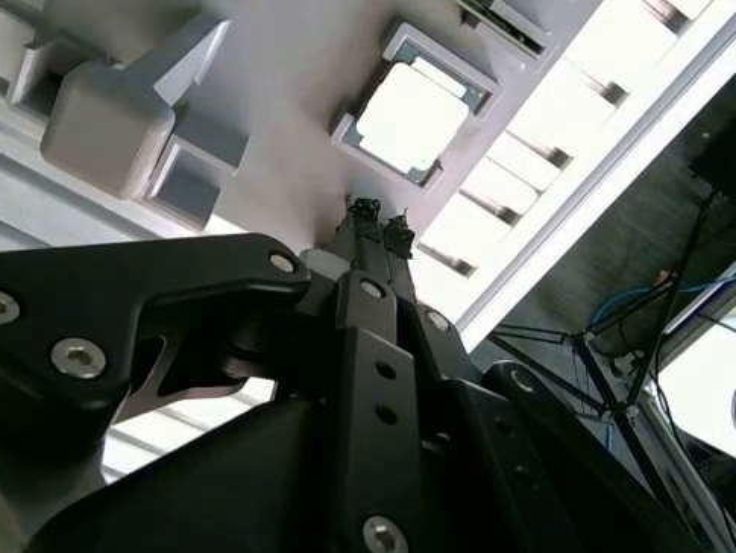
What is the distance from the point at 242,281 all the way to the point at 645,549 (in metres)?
0.07

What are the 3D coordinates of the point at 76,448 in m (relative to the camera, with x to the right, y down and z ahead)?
(-0.036, 0.021, 0.070)

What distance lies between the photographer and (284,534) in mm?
67

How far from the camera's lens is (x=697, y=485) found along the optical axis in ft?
3.60

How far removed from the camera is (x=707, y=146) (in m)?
1.23

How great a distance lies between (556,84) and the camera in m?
0.31

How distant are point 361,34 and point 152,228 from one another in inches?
6.18

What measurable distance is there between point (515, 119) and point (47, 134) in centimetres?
22.7

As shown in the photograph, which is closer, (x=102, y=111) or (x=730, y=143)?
(x=102, y=111)

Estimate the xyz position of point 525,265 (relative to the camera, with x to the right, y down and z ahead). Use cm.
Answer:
(9.2, -0.7, 36.1)

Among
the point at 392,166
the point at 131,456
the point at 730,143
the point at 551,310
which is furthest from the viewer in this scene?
the point at 551,310

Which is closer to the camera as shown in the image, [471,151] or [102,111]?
[102,111]

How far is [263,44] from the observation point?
282mm

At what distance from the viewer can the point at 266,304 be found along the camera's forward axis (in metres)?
0.11

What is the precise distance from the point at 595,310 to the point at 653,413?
33.2cm

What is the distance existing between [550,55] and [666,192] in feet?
3.72

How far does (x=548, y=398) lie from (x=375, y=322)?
0.120 feet

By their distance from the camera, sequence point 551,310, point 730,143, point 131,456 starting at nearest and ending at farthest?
point 131,456 < point 730,143 < point 551,310

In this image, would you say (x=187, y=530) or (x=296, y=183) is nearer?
(x=187, y=530)

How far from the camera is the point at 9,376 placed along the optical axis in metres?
0.07

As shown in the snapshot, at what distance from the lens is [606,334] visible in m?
1.45

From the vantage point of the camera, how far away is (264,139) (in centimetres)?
30.6

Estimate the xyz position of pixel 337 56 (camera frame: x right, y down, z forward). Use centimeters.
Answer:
(-1.5, -10.4, 28.7)
